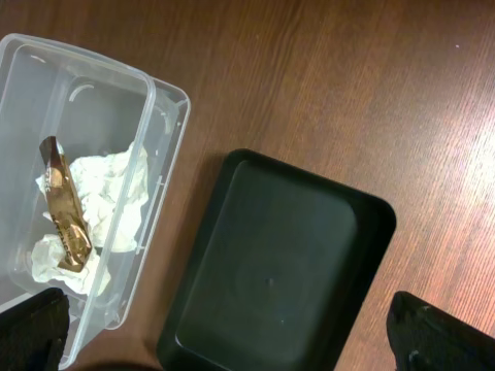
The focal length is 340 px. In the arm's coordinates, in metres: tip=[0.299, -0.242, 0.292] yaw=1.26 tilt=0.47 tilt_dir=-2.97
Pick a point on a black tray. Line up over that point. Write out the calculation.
Black tray: at (294, 235)
Going straight down, the gripper lands at: (287, 212)
Gap right in the picture ~ 0.009 m
Gap up in the picture ~ -0.027 m
Picture right, in the arm's axes = (cos(yaw), sin(yaw)) = (cos(1.26), sin(1.26)) = (0.306, 0.952)
Picture up, in the arm's axes = (-sin(yaw), cos(yaw)) = (-0.952, 0.306)
Move = gap right * picture right + gap up * picture up = 0.009 * (0.306, 0.952) + (-0.027) * (-0.952, 0.306) = (0.028, 0.000) m
Goal = tip + move = (0.299, -0.242) + (0.028, 0.000) = (0.327, -0.242) m
Length of the move = sqrt(0.028**2 + 0.000**2) = 0.028 m
Lined up before moving (within 0.02 m)? 0.028 >= 0.02, so no
